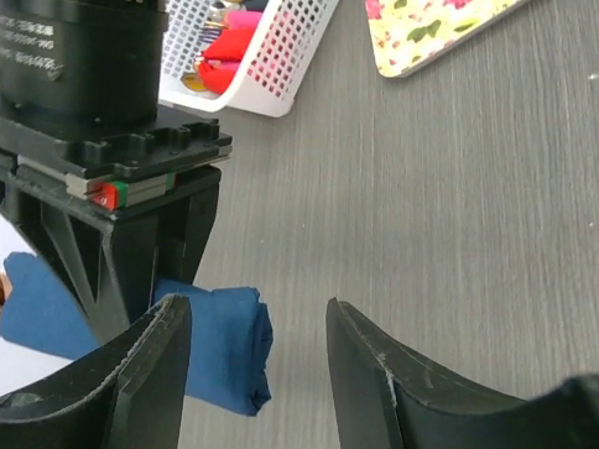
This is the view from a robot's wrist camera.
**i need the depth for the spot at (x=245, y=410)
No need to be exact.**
164 mm

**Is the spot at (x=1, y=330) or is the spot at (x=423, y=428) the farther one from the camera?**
The spot at (x=1, y=330)

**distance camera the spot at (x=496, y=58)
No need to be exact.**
423 mm

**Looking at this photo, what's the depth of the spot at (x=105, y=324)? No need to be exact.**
188 mm

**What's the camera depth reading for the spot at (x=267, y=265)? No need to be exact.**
541 mm

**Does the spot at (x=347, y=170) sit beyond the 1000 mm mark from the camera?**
No

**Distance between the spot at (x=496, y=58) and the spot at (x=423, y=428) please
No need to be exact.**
423 mm

